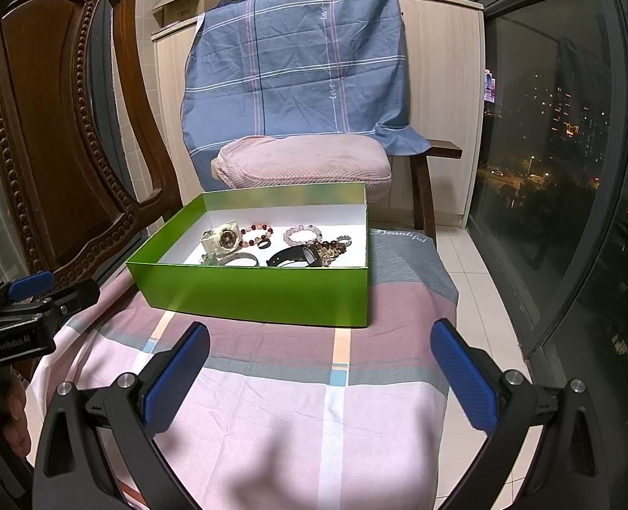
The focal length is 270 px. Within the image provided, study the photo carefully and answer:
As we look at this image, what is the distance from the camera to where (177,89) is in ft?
3.364

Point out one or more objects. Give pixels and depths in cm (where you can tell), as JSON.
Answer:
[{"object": "dark window", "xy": [555, 140]}, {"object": "blue plaid sheet", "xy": [300, 62], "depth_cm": 85.1}, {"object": "pink cushion", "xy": [304, 157], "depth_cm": 51.2}]

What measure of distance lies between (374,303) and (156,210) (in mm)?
361

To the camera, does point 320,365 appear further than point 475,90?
No

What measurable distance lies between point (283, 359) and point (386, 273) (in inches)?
6.17

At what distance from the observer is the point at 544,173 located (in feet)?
1.814

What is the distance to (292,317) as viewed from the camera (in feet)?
0.837

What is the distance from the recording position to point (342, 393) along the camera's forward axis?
19.5 centimetres

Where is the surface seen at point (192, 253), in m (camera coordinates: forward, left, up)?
(0.395, 0.195, 0.001)

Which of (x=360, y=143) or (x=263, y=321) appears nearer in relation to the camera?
(x=263, y=321)

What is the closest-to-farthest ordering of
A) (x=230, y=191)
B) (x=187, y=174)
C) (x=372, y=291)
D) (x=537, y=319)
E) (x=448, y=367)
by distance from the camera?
(x=448, y=367) < (x=372, y=291) < (x=230, y=191) < (x=537, y=319) < (x=187, y=174)

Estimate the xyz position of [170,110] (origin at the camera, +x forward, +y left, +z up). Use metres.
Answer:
(1.097, 0.762, 0.749)

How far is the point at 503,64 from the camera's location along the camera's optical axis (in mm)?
631

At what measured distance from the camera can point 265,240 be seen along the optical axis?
1.303 feet

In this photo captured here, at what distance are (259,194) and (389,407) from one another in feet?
1.127

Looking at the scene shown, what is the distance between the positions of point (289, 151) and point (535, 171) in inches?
30.40

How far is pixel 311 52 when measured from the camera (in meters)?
0.823

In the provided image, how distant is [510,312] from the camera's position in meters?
0.722
